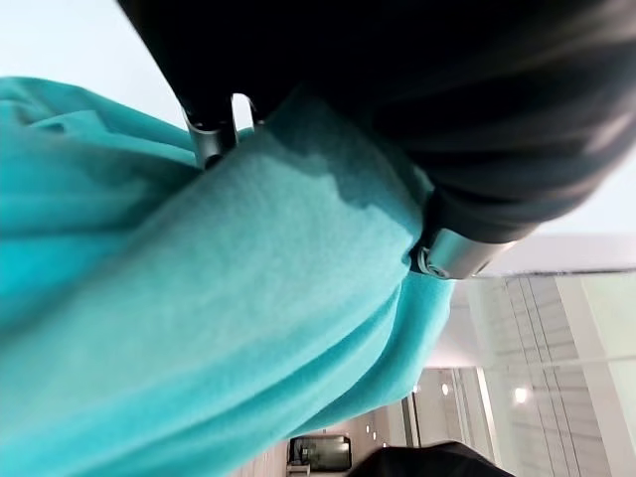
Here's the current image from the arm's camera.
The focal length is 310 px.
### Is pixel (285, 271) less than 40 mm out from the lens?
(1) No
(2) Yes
(1) No

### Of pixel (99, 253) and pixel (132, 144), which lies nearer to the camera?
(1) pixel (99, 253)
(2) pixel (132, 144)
(1) pixel (99, 253)

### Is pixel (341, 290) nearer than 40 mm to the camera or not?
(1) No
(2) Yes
(1) No

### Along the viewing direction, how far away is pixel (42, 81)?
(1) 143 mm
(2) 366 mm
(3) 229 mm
(1) 143 mm

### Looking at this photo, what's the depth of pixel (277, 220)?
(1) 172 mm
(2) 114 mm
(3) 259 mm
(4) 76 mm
(4) 76 mm

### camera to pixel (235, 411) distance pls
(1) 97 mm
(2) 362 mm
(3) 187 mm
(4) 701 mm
(1) 97 mm

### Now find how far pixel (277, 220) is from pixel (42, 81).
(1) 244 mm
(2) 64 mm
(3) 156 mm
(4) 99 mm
(3) 156 mm

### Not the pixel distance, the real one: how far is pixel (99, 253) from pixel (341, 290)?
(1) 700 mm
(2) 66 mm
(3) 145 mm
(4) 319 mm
(2) 66 mm

